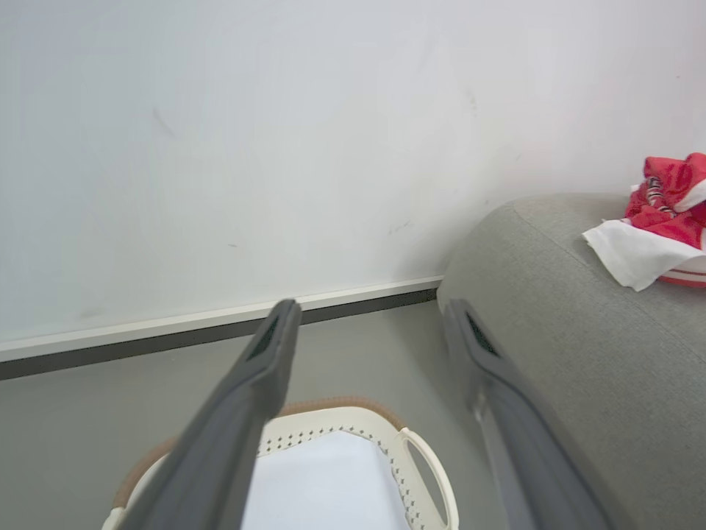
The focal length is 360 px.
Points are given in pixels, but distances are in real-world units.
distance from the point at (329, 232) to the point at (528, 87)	40.4 cm.
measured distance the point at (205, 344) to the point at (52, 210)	30.8 cm.
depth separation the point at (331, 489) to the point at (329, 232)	19.4 cm.
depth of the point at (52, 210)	41.4 cm.
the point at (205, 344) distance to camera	63.0 cm.
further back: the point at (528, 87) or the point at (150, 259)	The point at (528, 87).
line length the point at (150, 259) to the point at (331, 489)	38.3 cm.
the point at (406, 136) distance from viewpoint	54.9 cm.
